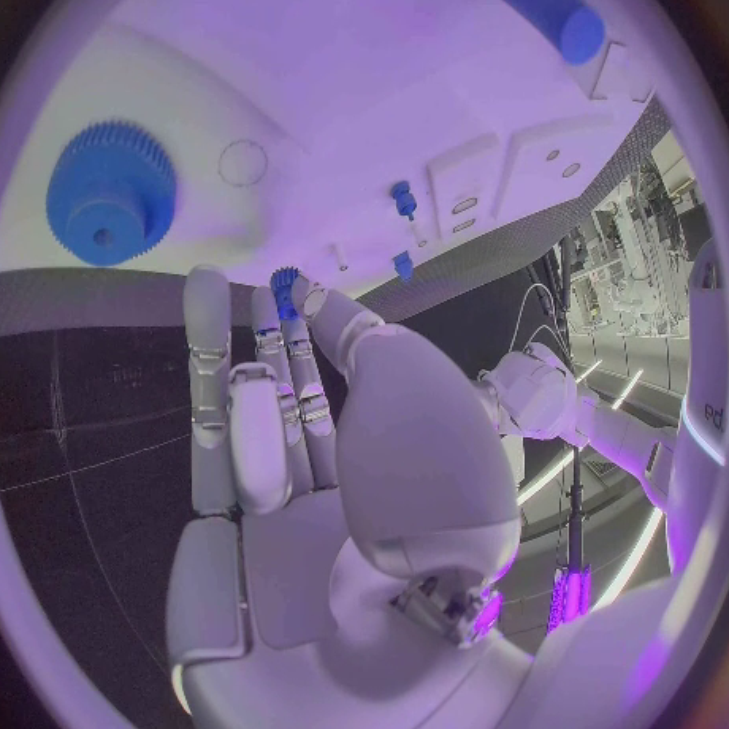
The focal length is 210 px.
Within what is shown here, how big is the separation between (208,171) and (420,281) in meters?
0.350

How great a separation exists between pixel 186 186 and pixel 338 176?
0.080 meters

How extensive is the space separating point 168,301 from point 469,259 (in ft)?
1.354

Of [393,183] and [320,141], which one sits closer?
[320,141]

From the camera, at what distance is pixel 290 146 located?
0.074m

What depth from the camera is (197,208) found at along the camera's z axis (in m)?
0.077

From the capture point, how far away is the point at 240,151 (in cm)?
6.4

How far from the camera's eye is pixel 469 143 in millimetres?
97

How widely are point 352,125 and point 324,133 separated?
14mm

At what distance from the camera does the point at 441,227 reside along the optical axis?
7.13 inches

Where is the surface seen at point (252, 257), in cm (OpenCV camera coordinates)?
(-8.3, -6.4, 13.9)

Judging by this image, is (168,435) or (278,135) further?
(168,435)

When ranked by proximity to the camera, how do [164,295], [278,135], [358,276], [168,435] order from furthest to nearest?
[168,435] → [358,276] → [164,295] → [278,135]

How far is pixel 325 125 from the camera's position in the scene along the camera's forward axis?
0.228 feet

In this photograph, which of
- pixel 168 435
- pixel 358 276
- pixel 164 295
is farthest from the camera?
pixel 168 435

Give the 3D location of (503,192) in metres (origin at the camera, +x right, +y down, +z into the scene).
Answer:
(0.124, -0.120, 0.143)

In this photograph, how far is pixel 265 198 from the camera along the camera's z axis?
9.6 cm

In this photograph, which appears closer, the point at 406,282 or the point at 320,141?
the point at 320,141

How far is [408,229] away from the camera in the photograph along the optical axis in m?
0.186

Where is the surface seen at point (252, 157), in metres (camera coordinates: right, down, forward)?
(-0.049, -0.075, 0.070)

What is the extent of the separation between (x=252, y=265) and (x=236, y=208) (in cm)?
6.0

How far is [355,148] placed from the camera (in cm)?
8.8

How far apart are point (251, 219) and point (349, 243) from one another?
9.2 centimetres
